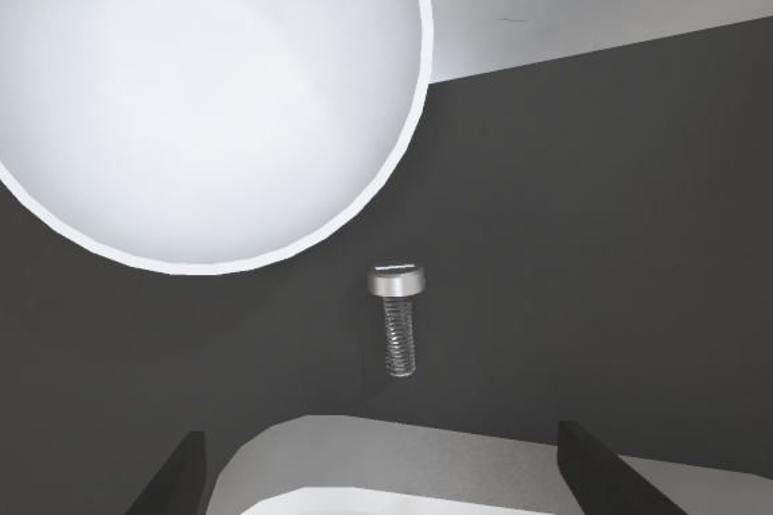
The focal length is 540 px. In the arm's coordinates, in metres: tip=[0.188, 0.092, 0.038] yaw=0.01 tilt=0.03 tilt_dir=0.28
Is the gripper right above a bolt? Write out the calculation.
Bolt: pixel (397, 309)
Going straight down, the gripper lands at: (356, 322)
Error right in the picture ≈ 0.013 m
Error up in the picture ≈ 0.009 m
Picture right, in the arm's axes = (cos(yaw), sin(yaw)) = (cos(0.01), sin(0.01)) = (1.000, 0.010)
Picture up, in the arm's axes = (-sin(yaw), cos(yaw)) = (-0.010, 1.000)
Move = error right * picture right + error up * picture up = 0.013 * (1.000, 0.010) + 0.009 * (-0.010, 1.000) = (0.013, 0.009) m
Goal = tip + move = (0.188, 0.092) + (0.013, 0.009) = (0.201, 0.101) m
Length of the move = sqrt(0.013^2 + 0.009^2) = 0.016 m
Lined up (within 0.02 m)? 0.016 < 0.02, so yes
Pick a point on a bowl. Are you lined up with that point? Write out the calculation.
Bowl: pixel (187, 53)
Going straight down, the gripper lands at: (356, 322)
Error right in the picture ≈ -0.052 m
Error up in the picture ≈ 0.093 m
Picture right, in the arm's axes = (cos(yaw), sin(yaw)) = (cos(0.01), sin(0.01)) = (1.000, 0.010)
Picture up, in the arm's axes = (-sin(yaw), cos(yaw)) = (-0.010, 1.000)
Move = error right * picture right + error up * picture up = -0.052 * (1.000, 0.010) + 0.093 * (-0.010, 1.000) = (-0.053, 0.092) m
Goal = tip + move = (0.188, 0.092) + (-0.053, 0.092) = (0.135, 0.184) m
Length of the move = sqrt((-0.053)^2 + 0.092^2) = 0.106 m
Lined up (within 0.02 m)? 0.106 >= 0.02, so no
